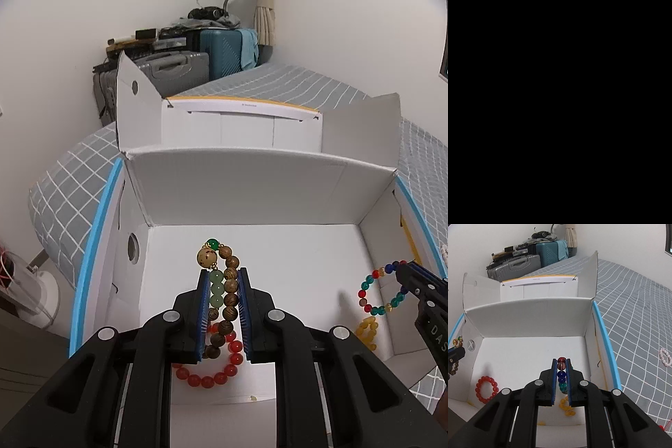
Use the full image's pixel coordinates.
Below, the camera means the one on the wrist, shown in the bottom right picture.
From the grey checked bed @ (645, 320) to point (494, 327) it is 22.5 inches.
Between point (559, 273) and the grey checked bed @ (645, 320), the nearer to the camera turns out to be the grey checked bed @ (645, 320).
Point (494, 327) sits 10.0 inches from the camera.
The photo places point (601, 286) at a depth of 21.2 inches.
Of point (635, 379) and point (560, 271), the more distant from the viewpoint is point (560, 271).
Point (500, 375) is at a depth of 8.7 inches.
